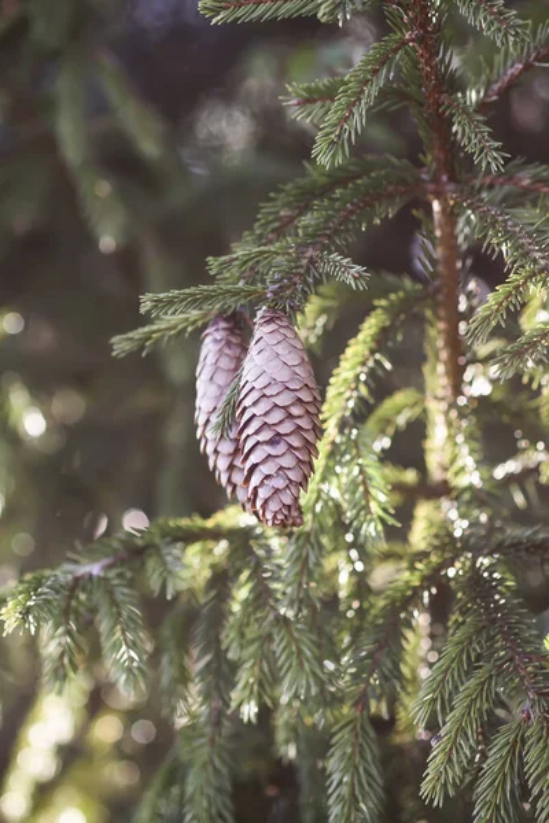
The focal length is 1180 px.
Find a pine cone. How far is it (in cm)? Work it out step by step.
Pixel: (277, 419)
Opposite edges: (275, 312), (277, 523)
Apparent size = √((277 − 275)² + (523 − 312)²) = 211 px
True size ≈ 10.6 cm
Depth = focal length × true size / apparent size = 1180 × 10.6 / 211 = 59.3 cm
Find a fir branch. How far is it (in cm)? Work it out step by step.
Pixel: (360, 369)
Opposite edges: (308, 498), (409, 284)
Apparent size = √((409 − 308)² + (498 − 284)²) = 237 px
True size ≈ 14.0 cm
Depth = focal length × true size / apparent size = 1180 × 14.0 / 237 = 69.7 cm
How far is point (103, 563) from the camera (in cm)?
70.4
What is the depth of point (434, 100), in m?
0.64
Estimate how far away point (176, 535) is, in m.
0.72
